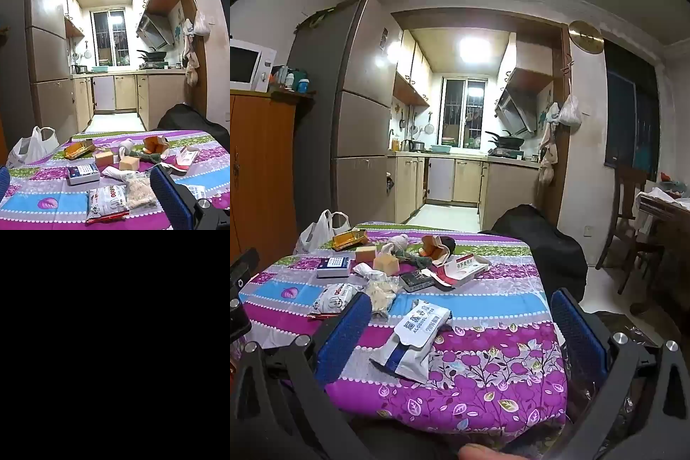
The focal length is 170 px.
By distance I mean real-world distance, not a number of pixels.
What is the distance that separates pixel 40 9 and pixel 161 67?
1.73 metres

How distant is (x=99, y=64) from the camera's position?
12.123 ft

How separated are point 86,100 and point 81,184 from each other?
224.0 centimetres

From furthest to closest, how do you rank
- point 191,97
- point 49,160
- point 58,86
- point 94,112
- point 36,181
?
point 94,112, point 191,97, point 58,86, point 49,160, point 36,181

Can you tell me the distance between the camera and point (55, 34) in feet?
3.62

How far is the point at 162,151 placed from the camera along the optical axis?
497mm

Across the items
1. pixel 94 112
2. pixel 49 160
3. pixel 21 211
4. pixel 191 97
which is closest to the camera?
pixel 21 211

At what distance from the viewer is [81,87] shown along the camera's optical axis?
2.16 meters

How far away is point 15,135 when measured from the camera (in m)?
0.94

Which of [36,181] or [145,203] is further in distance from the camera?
[36,181]

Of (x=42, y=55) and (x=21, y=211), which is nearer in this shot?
(x=21, y=211)

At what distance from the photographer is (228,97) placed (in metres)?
1.51

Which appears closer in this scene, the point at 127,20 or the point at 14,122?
the point at 14,122

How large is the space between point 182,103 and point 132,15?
8.503 ft

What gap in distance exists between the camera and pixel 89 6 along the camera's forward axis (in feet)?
10.57

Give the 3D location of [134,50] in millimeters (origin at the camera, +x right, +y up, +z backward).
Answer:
(455, 1374, -3539)

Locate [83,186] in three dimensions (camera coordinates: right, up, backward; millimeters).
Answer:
(-65, -162, -364)

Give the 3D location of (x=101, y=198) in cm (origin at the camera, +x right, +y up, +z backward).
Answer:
(-1.9, -14.8, -28.3)

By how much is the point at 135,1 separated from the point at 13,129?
2.83 metres

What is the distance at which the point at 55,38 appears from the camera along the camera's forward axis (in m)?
1.12

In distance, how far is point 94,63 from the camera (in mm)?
3608

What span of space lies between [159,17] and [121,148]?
7.687ft

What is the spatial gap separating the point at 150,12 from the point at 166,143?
2.26 m
